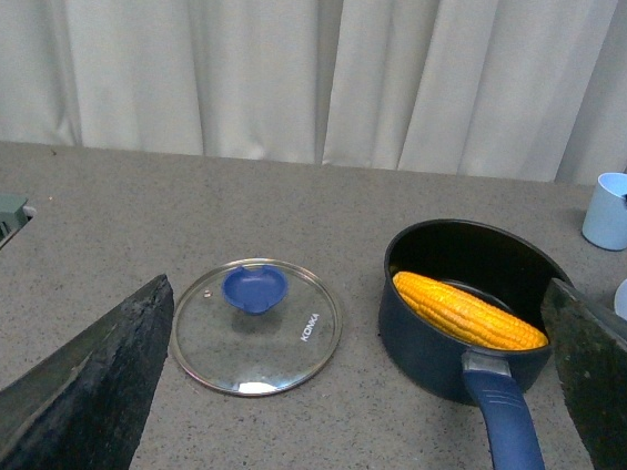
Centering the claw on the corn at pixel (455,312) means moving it 11.3 cm to the right and 19.9 cm down.
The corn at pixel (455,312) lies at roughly 38.1 cm from the camera.
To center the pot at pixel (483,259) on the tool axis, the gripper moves 17.0 cm to the right and 21.3 cm down.
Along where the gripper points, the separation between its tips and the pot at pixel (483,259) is 30.1 cm.
